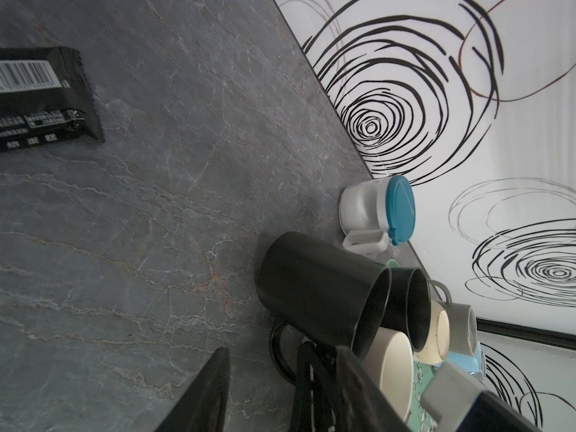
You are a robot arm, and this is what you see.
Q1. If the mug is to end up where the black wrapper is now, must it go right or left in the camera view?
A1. Left

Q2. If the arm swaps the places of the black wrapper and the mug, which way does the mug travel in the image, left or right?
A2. Left

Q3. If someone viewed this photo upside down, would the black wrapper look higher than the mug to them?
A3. No

